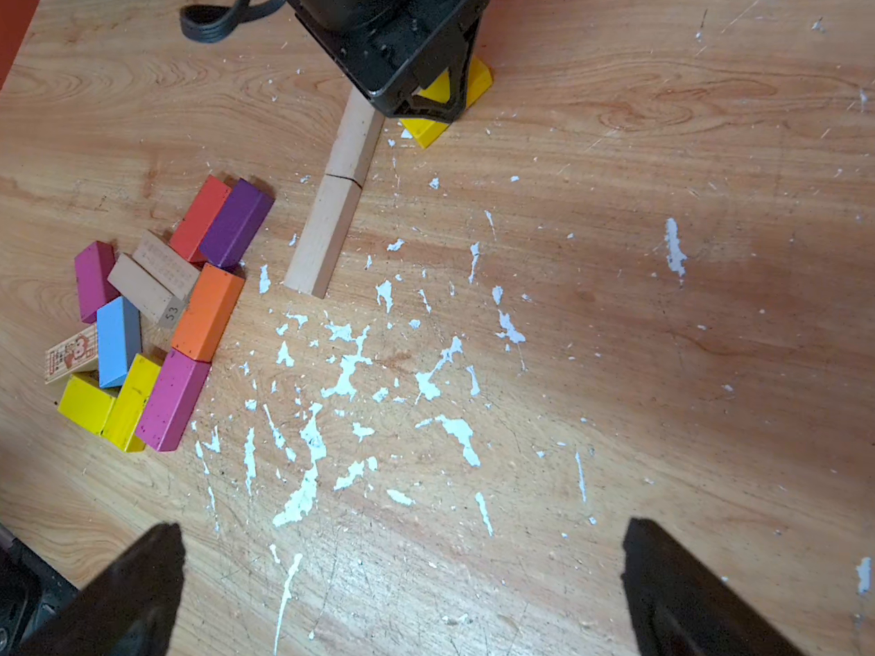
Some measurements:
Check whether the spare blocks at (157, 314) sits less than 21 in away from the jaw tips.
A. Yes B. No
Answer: A
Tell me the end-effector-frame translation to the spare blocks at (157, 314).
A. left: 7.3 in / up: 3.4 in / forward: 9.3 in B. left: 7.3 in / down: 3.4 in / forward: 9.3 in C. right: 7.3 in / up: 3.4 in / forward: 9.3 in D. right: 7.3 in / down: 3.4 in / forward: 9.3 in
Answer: B
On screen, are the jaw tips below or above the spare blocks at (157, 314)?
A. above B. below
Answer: B
